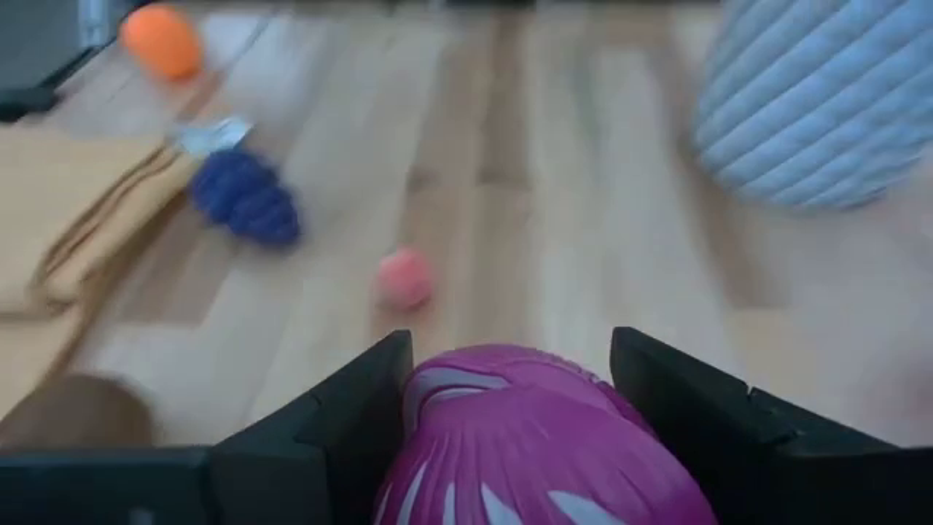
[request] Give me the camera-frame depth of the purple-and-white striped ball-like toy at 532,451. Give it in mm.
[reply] 62 mm
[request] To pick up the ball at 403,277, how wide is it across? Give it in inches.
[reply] 1.0 in
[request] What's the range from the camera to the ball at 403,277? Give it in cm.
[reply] 23.0 cm
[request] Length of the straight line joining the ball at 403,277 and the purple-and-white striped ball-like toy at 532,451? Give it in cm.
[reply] 17.3 cm
